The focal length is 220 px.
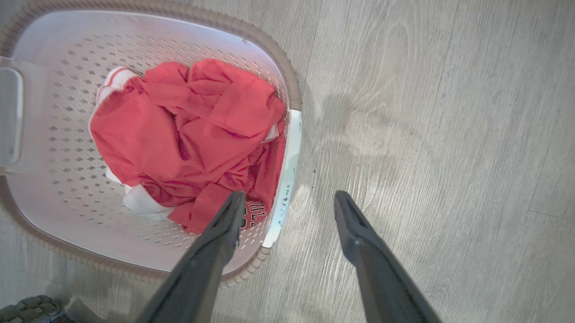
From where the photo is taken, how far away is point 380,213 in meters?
0.347

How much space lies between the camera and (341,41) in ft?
1.103

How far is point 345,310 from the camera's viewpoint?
0.361 meters

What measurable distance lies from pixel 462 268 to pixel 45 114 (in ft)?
1.992

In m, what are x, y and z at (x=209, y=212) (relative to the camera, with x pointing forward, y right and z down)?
(0.288, -0.098, 0.069)

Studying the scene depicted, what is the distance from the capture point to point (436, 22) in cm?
31.9

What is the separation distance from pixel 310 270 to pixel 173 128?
302mm

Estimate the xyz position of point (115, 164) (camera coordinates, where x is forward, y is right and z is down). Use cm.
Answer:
(30.1, -23.4, 0.6)

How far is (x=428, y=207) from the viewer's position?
13.27 inches

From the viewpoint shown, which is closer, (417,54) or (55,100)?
(55,100)

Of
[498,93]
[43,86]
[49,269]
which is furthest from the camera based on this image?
[49,269]

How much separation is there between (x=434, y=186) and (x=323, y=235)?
0.618ft

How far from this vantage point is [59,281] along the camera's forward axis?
40.5 centimetres

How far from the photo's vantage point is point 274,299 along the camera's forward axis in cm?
37.2

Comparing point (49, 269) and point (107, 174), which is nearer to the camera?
point (107, 174)

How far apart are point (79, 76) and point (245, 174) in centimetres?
23.1

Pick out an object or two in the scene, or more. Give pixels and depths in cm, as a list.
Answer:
- laundry basket (68,220): 25.1 cm

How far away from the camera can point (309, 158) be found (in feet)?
1.151
